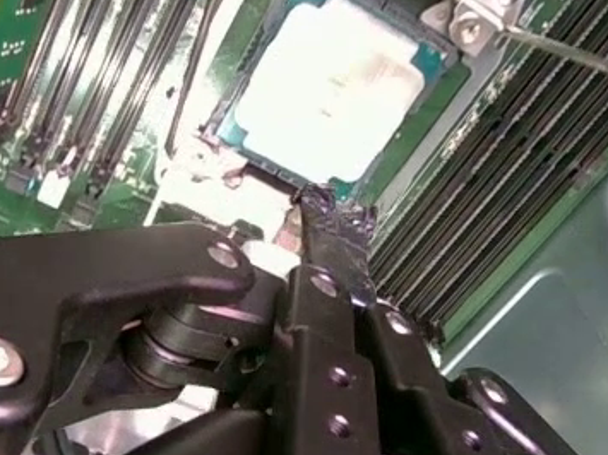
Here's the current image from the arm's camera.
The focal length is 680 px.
[INFO] the cpu at <331, 74> depth (from camera): 19.2 centimetres.
[INFO] camera-nearest of the thin locking lever at <591, 59> and point <545, 265>: The thin locking lever at <591, 59>.
[INFO] point <146, 330> camera distance: 10.7 centimetres.
[INFO] point <444, 130> depth (from camera): 20.9 centimetres.
